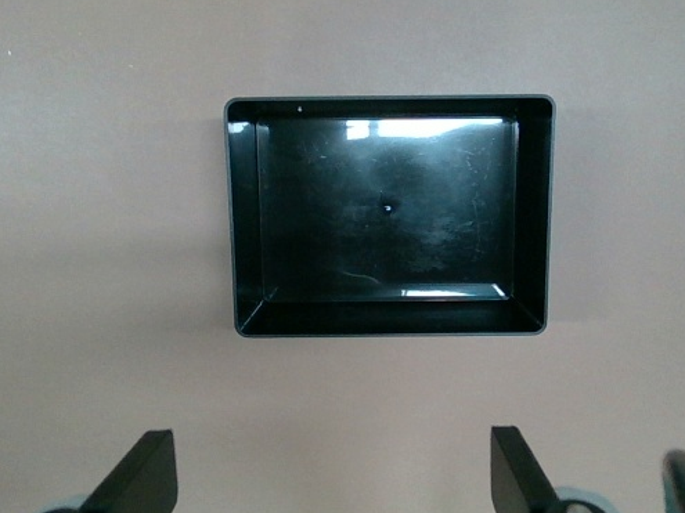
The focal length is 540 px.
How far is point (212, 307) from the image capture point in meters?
0.66

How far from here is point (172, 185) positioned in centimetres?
63.8

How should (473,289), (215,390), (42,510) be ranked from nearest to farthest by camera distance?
(473,289) < (215,390) < (42,510)

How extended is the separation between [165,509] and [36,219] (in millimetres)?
609

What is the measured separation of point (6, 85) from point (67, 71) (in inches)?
2.91

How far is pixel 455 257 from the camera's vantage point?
63.2 centimetres

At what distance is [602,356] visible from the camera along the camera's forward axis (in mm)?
641

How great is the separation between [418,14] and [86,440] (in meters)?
0.66

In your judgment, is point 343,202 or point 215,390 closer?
point 343,202

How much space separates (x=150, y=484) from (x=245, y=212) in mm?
477

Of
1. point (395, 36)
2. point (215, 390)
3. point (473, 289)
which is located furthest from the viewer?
point (215, 390)

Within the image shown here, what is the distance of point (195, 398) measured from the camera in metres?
0.69

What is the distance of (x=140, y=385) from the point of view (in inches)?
27.00

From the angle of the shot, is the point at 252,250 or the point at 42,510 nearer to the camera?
the point at 252,250

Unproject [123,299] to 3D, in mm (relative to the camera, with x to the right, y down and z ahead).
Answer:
(-266, 52, 667)

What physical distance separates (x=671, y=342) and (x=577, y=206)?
20.6 centimetres

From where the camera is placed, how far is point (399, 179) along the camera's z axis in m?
0.62

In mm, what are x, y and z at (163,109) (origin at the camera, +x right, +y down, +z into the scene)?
(-205, -170, 622)

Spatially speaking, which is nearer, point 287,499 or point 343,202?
point 343,202

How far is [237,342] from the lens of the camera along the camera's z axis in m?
0.67

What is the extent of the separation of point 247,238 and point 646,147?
18.43 inches

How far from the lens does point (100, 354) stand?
0.68m

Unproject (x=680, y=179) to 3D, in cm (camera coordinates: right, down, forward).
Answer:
(39.1, -9.0, 59.6)
